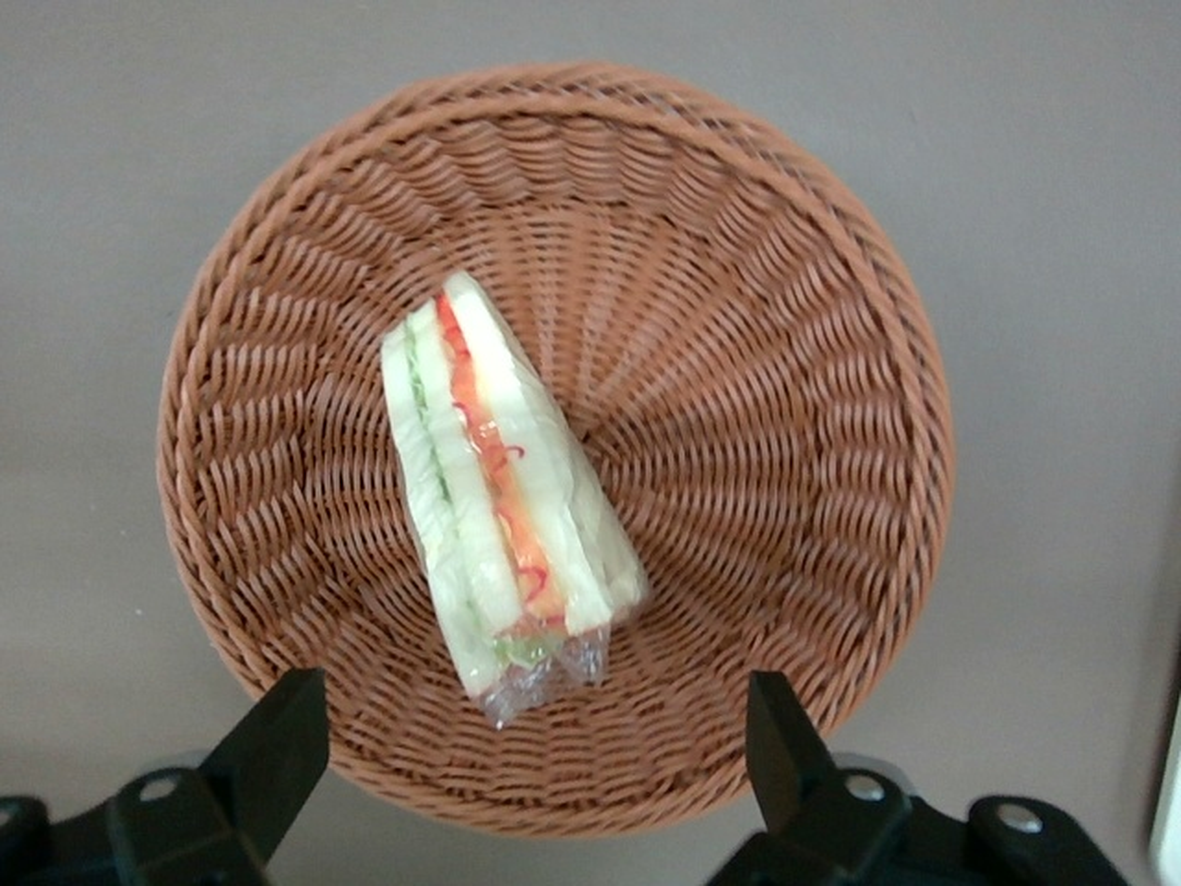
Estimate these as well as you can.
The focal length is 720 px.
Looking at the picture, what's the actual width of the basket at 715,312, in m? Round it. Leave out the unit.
0.29
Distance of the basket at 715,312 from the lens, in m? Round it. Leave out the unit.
0.29
